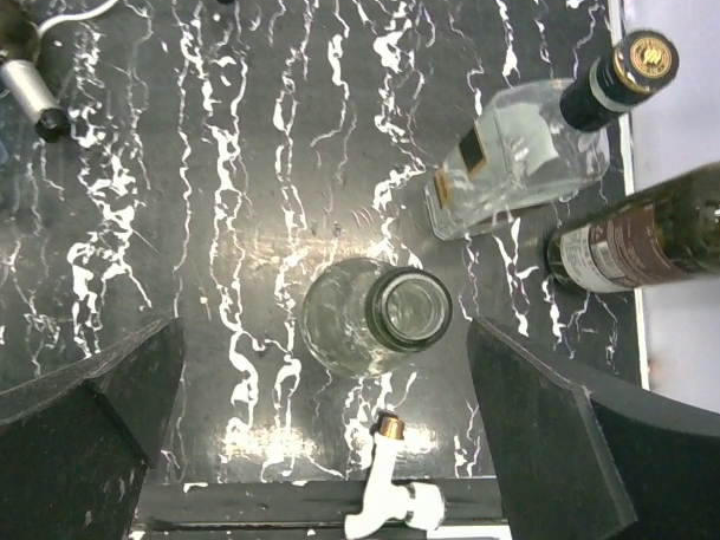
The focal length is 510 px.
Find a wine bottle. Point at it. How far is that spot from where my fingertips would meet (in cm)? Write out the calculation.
Where the fingertips would meet: pixel (325, 327), depth: about 14.9 cm
Wine bottle: pixel (712, 223), depth: about 30.6 cm
Forward = object depth - fingertip depth = 30.6 - 14.9 = 15.7 cm
Right of the fingertips: about 23.1 cm
Down from the fingertips: about -4.2 cm
Straight-line distance = sqrt(forward^2 + right^2 + down^2) = sqrt(15.7^2 + 23.1^2 + (-4.2)^2) = 28.2 cm
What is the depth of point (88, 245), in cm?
47.3
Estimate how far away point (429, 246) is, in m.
0.49
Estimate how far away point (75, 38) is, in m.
0.50
